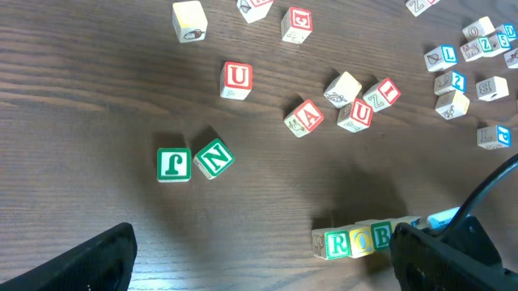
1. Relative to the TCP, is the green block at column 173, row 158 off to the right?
no
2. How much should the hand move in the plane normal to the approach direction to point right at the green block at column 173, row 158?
left by 82 millimeters, down by 48 millimeters
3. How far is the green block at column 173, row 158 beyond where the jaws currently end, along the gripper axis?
about 147 millimeters
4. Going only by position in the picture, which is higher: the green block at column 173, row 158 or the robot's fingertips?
the green block at column 173, row 158
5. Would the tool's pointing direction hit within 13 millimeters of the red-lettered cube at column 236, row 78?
no
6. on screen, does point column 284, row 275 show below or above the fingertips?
below
